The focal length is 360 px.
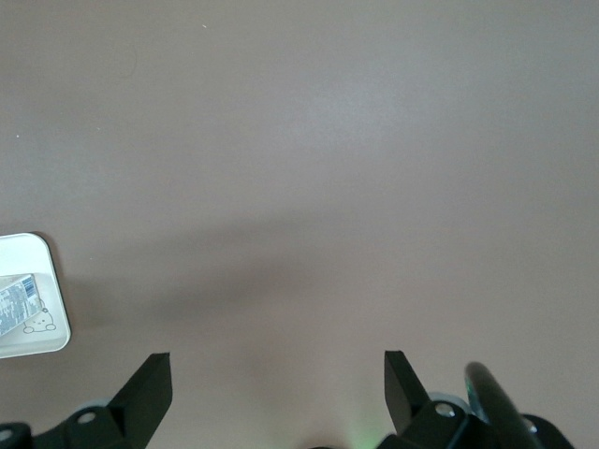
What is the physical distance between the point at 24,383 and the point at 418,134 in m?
0.84

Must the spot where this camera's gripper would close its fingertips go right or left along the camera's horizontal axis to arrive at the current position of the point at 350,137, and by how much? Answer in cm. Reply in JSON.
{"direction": "right", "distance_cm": 9.0}

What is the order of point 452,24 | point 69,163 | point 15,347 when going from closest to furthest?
point 452,24
point 69,163
point 15,347

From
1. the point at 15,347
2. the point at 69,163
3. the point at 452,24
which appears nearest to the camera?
the point at 452,24

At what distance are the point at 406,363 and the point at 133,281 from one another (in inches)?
23.82

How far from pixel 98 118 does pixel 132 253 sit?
0.758 ft

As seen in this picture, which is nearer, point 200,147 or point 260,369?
point 200,147

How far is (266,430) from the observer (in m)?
0.69

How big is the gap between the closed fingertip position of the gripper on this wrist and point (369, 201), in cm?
47.2

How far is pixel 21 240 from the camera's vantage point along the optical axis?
61.6 cm

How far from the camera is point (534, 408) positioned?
678 millimetres

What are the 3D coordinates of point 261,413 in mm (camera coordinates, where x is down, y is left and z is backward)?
(357, 76, -683)

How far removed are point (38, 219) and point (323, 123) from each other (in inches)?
20.13

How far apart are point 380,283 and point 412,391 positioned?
53.1cm

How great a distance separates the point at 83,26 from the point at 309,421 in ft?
2.56

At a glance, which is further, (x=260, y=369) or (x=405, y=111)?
(x=260, y=369)

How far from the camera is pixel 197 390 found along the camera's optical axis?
0.67 metres

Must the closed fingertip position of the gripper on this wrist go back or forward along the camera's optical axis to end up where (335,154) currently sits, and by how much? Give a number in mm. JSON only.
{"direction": "forward", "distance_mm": 431}

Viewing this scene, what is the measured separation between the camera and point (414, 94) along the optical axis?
57.6 centimetres

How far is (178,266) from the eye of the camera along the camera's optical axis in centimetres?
63.0

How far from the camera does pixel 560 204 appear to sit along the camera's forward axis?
0.61 m

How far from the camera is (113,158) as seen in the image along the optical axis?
0.60 metres

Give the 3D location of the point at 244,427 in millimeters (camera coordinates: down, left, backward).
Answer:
(385, 109, -688)

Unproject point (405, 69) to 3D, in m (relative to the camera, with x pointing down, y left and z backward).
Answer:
(-0.247, -0.164, -0.570)

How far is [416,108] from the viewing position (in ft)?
1.90

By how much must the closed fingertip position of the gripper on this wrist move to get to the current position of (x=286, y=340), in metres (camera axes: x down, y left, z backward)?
(0.147, 0.016, -0.491)

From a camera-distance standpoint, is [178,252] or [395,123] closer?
[395,123]
